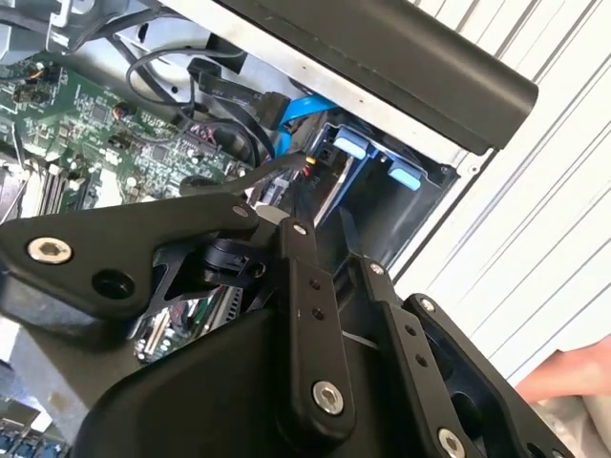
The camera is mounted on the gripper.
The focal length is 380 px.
Can you tell me which is farther away, the spot at (19, 262) or the spot at (163, 68)?
The spot at (163, 68)
If I'm looking through this camera, how far away is the spot at (401, 246), in cm?
20.6cm
Okay, the spot at (447, 190) versus the spot at (407, 430): which one's closer to the camera?
The spot at (407, 430)
